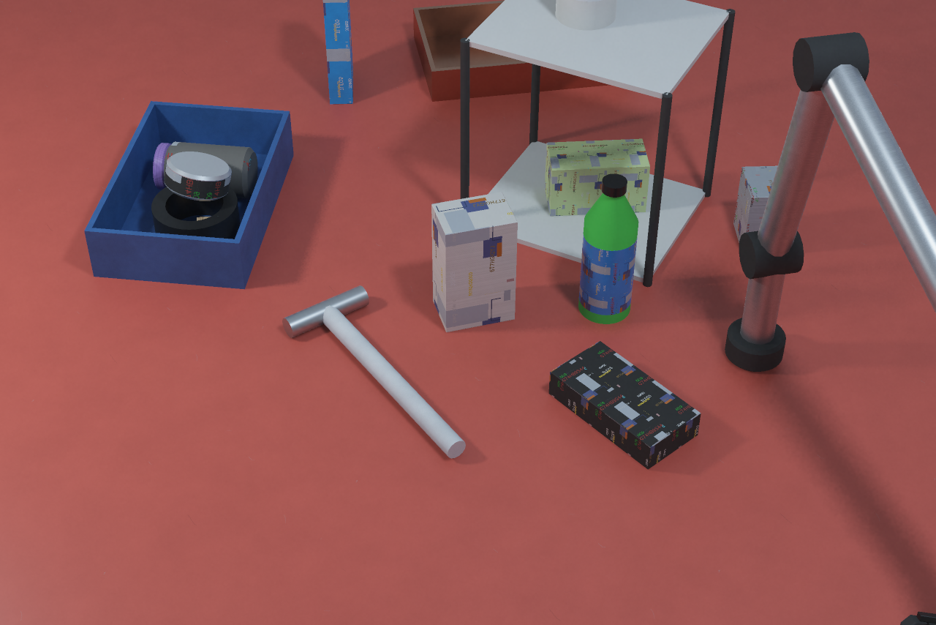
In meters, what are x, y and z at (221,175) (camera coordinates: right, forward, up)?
(-0.321, 1.962, 0.178)

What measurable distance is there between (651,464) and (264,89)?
0.94 meters

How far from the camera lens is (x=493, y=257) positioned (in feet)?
5.96

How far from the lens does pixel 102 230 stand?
1.91 m

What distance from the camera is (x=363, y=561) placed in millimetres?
1599

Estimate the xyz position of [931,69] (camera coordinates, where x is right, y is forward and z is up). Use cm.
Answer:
(71.8, 233.7, 37.6)

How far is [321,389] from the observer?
1796 millimetres

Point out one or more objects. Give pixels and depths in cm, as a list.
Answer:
- box (624,404): 172.7 cm
- hammer (374,362): 179.7 cm

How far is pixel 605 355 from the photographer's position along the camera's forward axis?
1789 millimetres

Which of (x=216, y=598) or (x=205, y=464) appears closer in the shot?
(x=216, y=598)

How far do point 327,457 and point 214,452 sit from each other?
0.424 ft

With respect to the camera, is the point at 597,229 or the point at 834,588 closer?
the point at 834,588

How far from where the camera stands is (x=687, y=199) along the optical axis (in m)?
2.07

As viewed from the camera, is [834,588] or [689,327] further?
[689,327]

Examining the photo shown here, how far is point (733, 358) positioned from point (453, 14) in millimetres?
843

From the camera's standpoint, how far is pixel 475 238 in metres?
1.79

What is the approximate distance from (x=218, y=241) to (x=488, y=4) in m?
0.72

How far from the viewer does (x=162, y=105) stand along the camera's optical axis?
212.2cm
